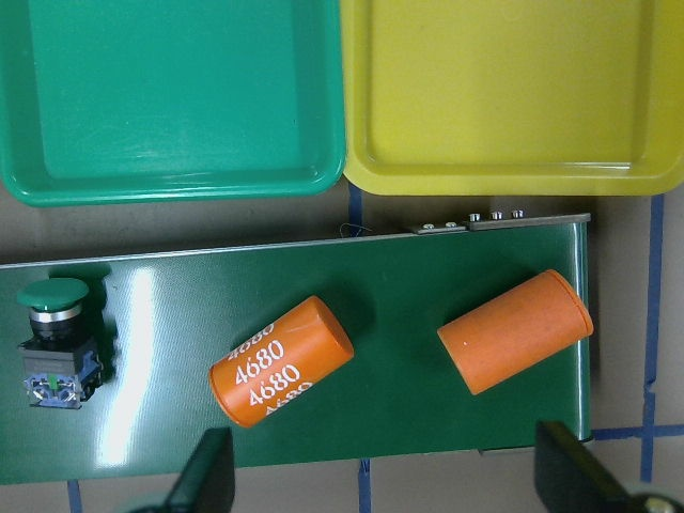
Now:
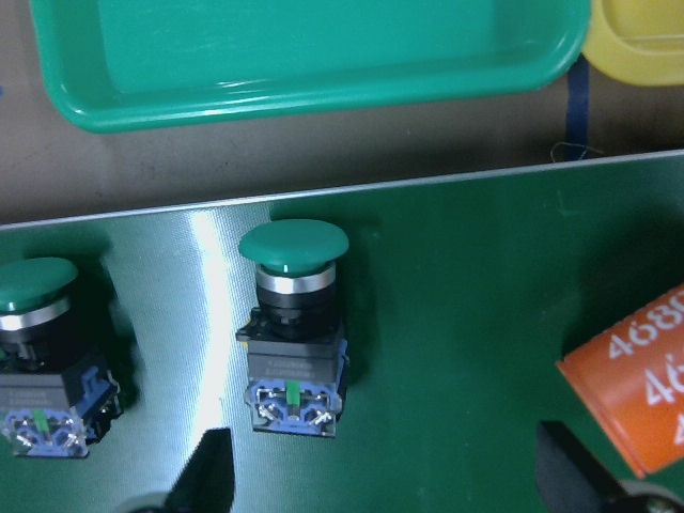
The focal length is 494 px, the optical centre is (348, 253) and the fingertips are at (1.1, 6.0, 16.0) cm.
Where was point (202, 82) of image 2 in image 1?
[110, 176]
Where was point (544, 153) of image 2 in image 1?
[335, 229]
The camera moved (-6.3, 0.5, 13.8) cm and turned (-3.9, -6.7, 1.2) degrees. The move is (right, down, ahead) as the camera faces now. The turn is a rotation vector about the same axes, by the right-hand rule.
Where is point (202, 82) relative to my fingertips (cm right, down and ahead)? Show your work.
Same point in image 1: (110, 176)
Lens distortion: small
Corrected for the turn = (110, 176) rotated by (3.9, 6.7, -1.2) degrees = (173, 150)
Shift in y = 150 - 82 = 68 px
Pixels from centre = 150 - 253 = -103 px
Depth = (focal length * move down - pixels from centre * move ahead) / shift = (494 * 0.5 - (-103) * 13.8) / 68 = (247 - (-1421.4)) / 68 = 1668.4 / 68 = 24.5 cm
Right of the camera = (x - centre x) * depth / focal length = (202 - 348) * 24.5 / 494 = -7.2 cm
Down from the camera = (y - centre y) * depth / focal length = (82 - 253) * 24.5 / 494 = -8.5 cm
Offset = (right, down, depth) - fingertips = (-7.2, -8.5, 24.5) - (1.1, 6.0, 16.0) = (-8.3, -14.5, 8.5) cm
Between the fingers? no
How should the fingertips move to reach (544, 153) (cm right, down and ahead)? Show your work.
Same point in image 1: (335, 229)
Lens distortion: small
Corrected for the turn = (335, 229) rotated by (3.9, 6.7, -1.2) degrees = (392, 195)
Shift in x = 392 - 544 = -152 px
Pixels from centre = 392 - 348 = 44 px
Depth = (focal length * move right - pixels from centre * move ahead) / shift = (494 * (-6.3) - 44 * 13.8) / (-152) = (-3112.2 - 607.2) / (-152) = -3719.4 / (-152) = 24.5 cm
Right of the camera = (x - centre x) * depth / focal length = (544 - 348) * 24.5 / 494 = 9.7 cm
Down from the camera = (y - centre y) * depth / focal length = (153 - 253) * 24.5 / 494 = -5.0 cm
Offset = (right, down, depth) - fingertips = (9.7, -5.0, 24.5) - (1.1, 6.0, 16.0) = (8.6, -11.0, 8.5) cm
Between the fingers? no
